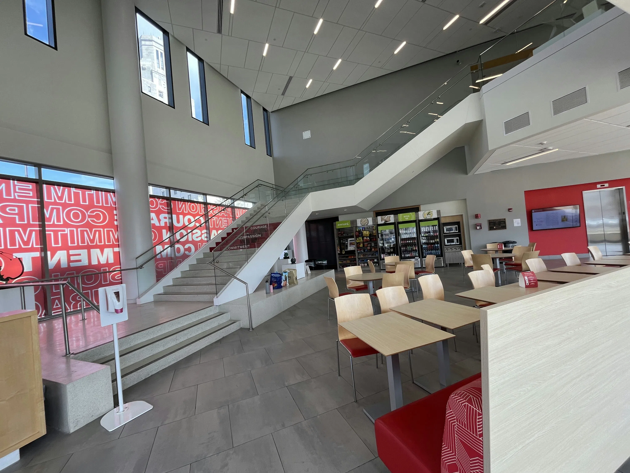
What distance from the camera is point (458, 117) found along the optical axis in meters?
7.09

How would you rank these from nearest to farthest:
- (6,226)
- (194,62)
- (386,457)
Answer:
(386,457), (6,226), (194,62)

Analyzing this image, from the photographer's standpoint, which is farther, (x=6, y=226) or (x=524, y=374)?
(x=6, y=226)

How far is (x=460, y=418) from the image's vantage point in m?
1.09

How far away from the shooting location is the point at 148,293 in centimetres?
612

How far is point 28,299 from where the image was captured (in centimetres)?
423

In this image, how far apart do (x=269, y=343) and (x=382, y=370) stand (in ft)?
5.80

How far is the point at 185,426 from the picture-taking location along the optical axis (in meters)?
2.29

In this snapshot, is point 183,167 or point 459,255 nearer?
point 183,167

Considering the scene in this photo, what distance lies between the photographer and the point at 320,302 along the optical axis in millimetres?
6539

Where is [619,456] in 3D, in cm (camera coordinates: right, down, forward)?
(148, 107, 134)

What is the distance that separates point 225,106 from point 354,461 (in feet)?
36.2

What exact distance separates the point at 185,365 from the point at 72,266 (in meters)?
3.71

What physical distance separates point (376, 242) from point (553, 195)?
20.4ft

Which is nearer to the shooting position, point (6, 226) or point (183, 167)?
point (6, 226)

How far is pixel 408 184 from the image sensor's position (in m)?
11.0

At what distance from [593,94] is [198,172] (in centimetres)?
909

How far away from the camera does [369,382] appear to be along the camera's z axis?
9.02 ft

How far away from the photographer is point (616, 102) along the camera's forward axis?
4.09 metres

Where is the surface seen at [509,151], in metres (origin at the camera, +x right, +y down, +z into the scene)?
(4.73, -2.05, 6.68)

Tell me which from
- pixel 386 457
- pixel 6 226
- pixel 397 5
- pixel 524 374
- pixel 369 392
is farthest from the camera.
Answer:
pixel 397 5

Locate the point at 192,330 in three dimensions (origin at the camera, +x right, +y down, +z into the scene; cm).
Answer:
(-187, 143, 421)

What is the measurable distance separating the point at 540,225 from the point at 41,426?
12589 mm
